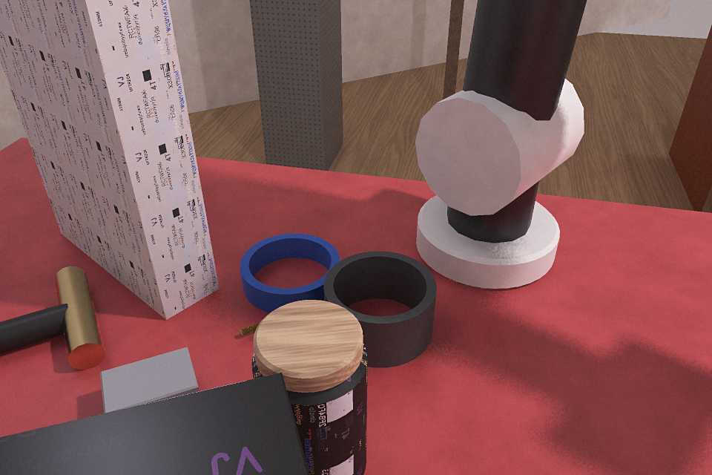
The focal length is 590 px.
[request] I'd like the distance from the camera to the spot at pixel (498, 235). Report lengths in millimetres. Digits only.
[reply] 546
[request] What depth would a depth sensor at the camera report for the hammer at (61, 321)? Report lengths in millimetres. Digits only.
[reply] 488
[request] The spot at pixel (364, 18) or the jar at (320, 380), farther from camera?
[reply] spot at pixel (364, 18)
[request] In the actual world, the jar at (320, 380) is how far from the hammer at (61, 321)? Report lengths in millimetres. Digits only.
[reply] 288
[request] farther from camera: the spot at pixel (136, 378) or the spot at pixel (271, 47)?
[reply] spot at pixel (271, 47)
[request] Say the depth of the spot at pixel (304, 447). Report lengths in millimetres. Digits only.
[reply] 335
